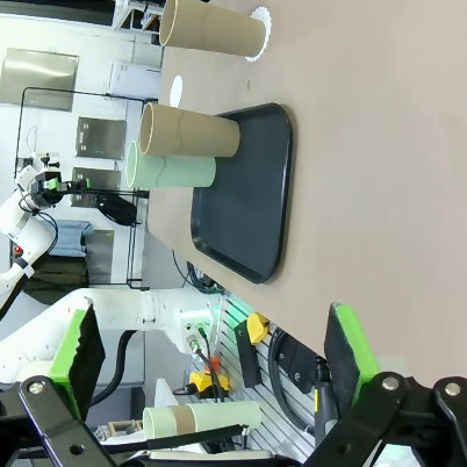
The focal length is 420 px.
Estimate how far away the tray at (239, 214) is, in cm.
67.9
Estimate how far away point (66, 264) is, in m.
4.086
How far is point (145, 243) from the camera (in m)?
4.611
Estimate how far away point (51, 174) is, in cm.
104.1
